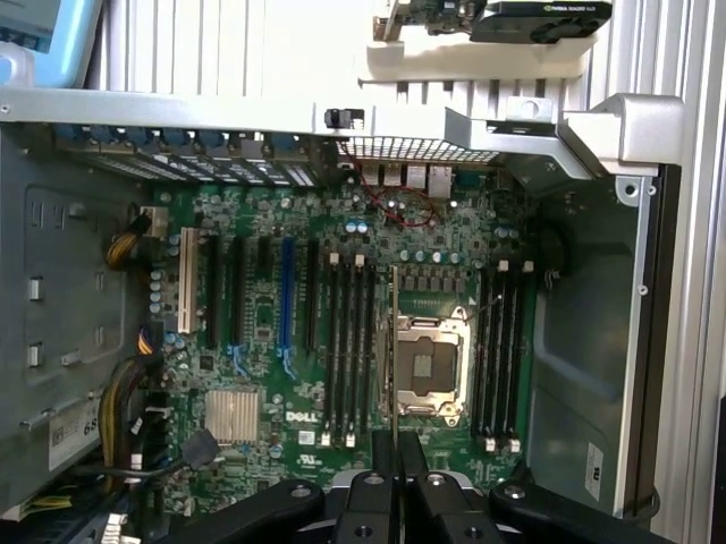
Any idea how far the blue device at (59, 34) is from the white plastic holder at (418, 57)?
28.6cm
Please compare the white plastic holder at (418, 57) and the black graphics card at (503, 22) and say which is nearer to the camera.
the black graphics card
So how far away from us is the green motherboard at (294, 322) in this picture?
37.7cm
